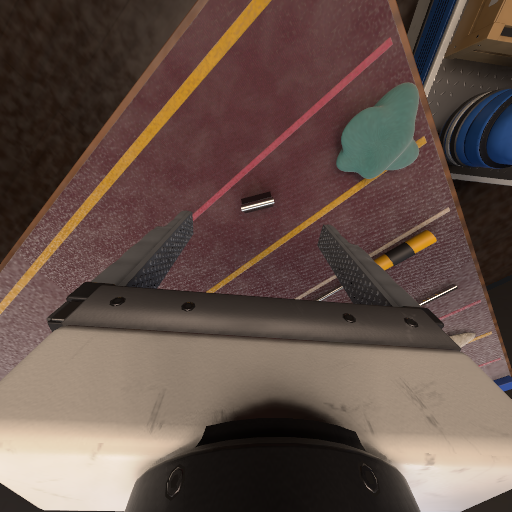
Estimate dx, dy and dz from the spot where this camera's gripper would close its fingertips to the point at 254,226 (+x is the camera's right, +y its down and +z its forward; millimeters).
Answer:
(-4, -27, 170)

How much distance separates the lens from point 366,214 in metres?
0.369

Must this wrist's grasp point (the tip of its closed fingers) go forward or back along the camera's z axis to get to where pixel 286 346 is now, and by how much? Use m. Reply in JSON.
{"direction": "back", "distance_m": 0.146}

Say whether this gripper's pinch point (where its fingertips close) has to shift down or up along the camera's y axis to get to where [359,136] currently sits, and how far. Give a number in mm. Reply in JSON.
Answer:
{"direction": "up", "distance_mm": 144}

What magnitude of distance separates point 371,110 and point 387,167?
0.086 metres

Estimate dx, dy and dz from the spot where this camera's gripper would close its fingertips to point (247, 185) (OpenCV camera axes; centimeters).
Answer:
(-1.6, -9.1, 13.5)

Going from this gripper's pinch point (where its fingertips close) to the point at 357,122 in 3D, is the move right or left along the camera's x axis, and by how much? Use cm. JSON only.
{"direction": "right", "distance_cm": 14.0}

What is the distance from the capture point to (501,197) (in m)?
1.081

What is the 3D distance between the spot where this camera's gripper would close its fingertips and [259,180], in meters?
0.164

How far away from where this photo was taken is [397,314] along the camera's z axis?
8.0 centimetres

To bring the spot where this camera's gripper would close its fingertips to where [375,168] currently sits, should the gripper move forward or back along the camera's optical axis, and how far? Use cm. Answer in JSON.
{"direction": "forward", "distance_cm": 10.7}

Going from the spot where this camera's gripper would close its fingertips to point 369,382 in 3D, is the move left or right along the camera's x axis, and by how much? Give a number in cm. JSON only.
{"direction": "right", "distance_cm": 2.8}

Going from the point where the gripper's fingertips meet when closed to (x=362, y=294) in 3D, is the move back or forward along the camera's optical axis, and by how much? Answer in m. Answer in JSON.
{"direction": "back", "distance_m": 0.080}

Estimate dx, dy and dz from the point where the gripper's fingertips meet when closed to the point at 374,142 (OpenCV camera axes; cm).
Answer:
(17.2, -13.9, 9.2)

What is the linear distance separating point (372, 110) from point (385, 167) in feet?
0.272

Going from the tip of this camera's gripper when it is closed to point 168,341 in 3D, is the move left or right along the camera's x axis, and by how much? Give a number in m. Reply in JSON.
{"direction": "left", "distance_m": 0.027}

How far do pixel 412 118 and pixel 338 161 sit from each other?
111mm

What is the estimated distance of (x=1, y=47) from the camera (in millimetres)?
773

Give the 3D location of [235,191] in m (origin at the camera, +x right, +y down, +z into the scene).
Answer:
(-0.035, -0.110, 0.346)

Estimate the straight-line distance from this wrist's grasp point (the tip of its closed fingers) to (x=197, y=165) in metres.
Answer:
0.192
